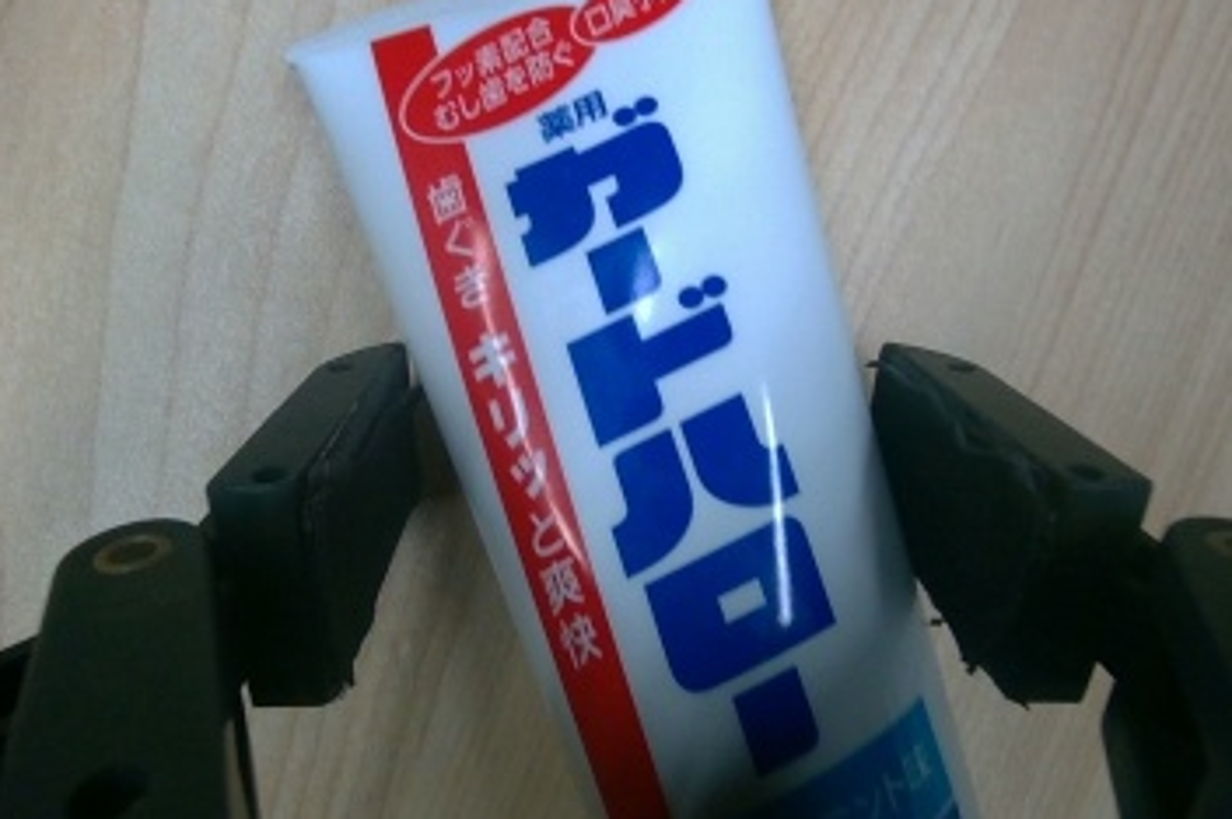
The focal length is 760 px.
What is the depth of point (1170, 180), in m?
0.104
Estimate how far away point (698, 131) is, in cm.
8.8
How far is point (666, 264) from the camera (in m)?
0.084
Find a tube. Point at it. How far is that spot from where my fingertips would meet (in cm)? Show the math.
Where the fingertips would meet: pixel (656, 423), depth ≈ 11.2 cm
Tube: pixel (670, 393), depth ≈ 8.1 cm
Ahead = object depth − fingertip depth = 8.1 − 11.2 = -3.1 cm
Right of the fingertips ≈ -0.1 cm
Down from the fingertips ≈ -0.4 cm
Distance = √(ahead² + right² + down²) = √((-3.1)² + (-0.1)² + (-0.4)²) = 3.1 cm
